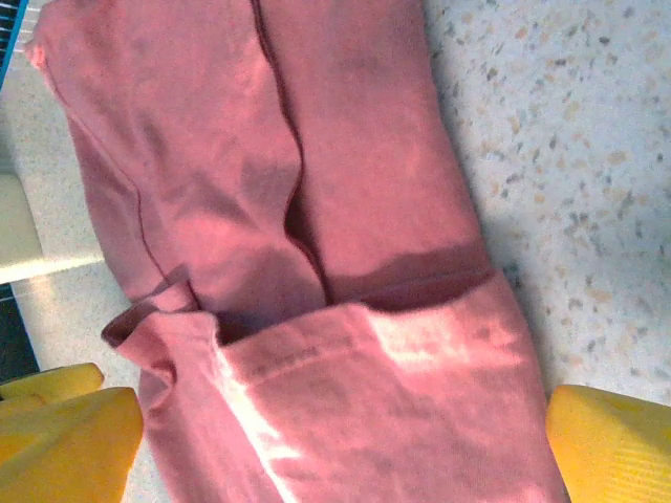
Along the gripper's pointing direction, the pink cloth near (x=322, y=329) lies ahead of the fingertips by 6 cm.
